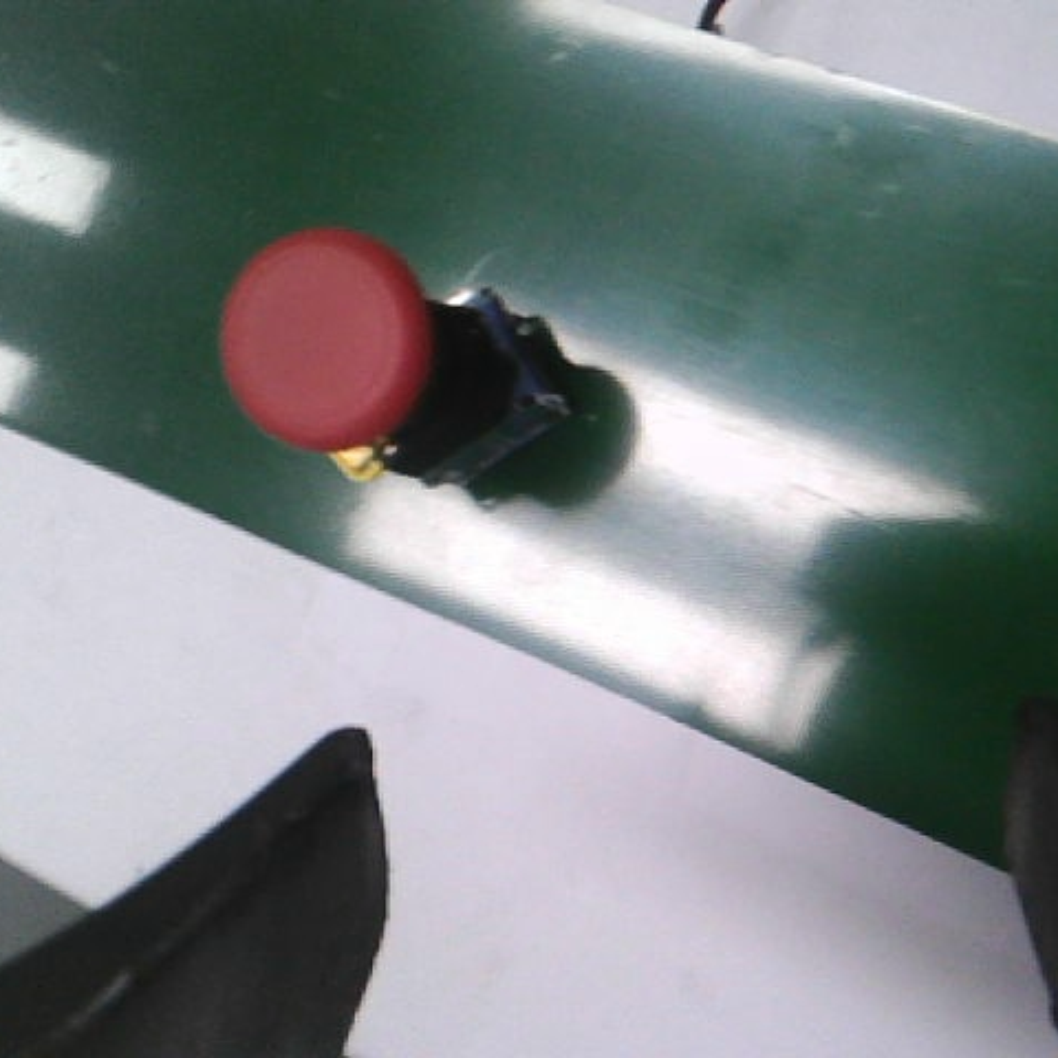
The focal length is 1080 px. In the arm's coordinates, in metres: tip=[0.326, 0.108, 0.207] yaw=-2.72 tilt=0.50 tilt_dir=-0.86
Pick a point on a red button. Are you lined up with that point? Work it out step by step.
Red button: at (325, 331)
Going straight down, the gripper lands at: (794, 714)
Error right in the picture ≈ -0.054 m
Error up in the picture ≈ 0.059 m
Picture right, in the arm's axes = (cos(yaw), sin(yaw)) = (cos(-2.72), sin(-2.72)) = (-0.912, -0.409)
Picture up, in the arm's axes = (-sin(yaw), cos(yaw)) = (0.409, -0.912)
Move = error right * picture right + error up * picture up = -0.054 * (-0.912, -0.409) + 0.059 * (0.409, -0.912) = (0.073, -0.032) m
New position = tip + move = (0.326, 0.108) + (0.073, -0.032) = (0.399, 0.076) m
Distance to move = sqrt(0.073^2 + (-0.032)^2) = 0.080 m
Lined up (within 0.02 m)? 0.080 >= 0.02, so no
